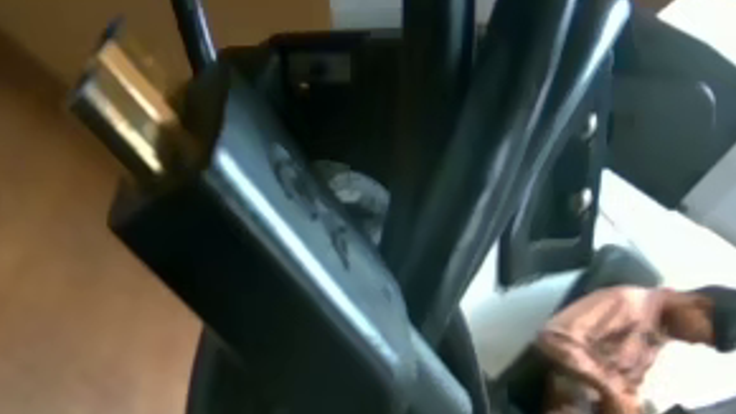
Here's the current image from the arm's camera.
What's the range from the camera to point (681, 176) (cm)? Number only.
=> 35.1
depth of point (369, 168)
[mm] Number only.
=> 280
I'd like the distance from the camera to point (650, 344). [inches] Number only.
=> 97.0
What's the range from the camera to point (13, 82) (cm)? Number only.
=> 78.7
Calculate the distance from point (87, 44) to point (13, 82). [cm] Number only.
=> 10.9
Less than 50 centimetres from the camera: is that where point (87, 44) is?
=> No.
